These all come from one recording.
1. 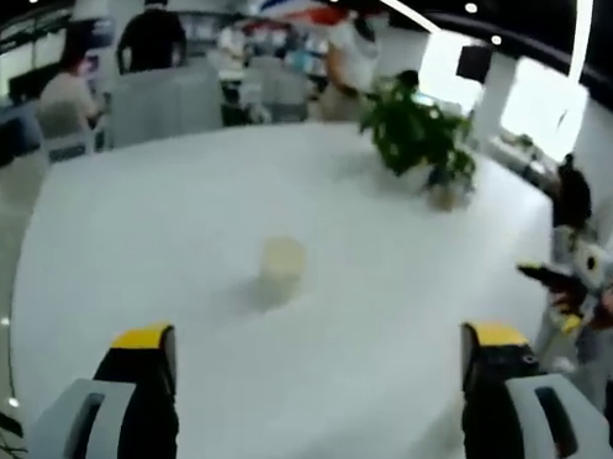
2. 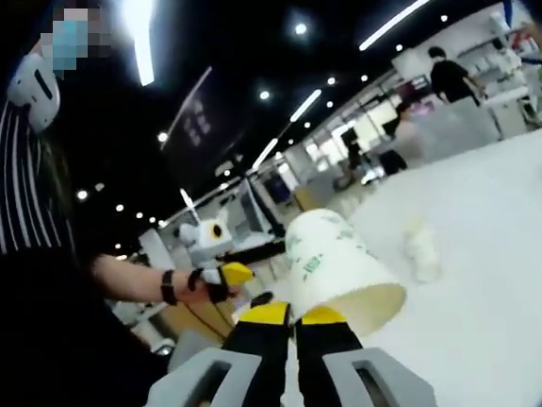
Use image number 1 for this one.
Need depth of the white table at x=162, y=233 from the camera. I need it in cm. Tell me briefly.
Maybe 46.3 cm.
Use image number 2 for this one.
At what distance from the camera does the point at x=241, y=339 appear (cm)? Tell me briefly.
It's about 7.0 cm away.
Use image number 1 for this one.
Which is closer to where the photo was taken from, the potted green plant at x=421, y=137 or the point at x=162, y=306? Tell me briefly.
The point at x=162, y=306, by the look of it.
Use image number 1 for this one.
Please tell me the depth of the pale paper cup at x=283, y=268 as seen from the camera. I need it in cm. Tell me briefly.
It's 35.1 cm away.
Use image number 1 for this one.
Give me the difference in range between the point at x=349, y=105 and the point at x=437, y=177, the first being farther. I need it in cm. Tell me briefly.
Roughly 62.0 cm.
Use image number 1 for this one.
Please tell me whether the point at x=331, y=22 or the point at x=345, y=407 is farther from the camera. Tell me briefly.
That's the point at x=331, y=22.
